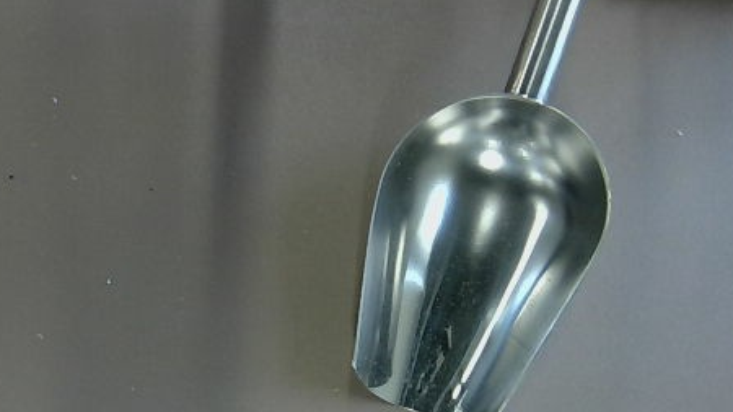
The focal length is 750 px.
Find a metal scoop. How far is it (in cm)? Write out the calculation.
Position in the image: (492, 207)
Edge pixels: (436, 112), (608, 198)
Span in the image = √((608 - 436)² + (198 - 112)²) = 192 px
True span ≈ 8.0 cm
Distance = focal length × true span / span in the image = 750 × 8.0 / 192 = 31.2 cm
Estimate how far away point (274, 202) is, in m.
0.364
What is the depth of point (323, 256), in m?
0.362
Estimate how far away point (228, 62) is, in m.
0.367
